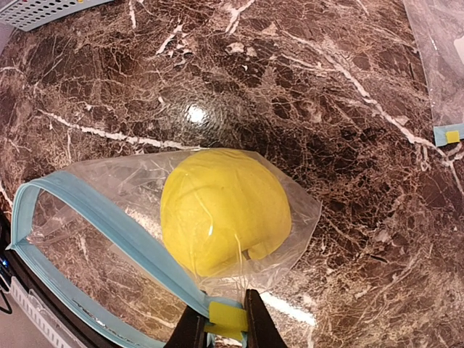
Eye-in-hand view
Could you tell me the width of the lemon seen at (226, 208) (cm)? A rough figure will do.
7 centimeters

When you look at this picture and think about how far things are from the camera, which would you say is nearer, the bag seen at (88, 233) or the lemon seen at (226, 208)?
the lemon

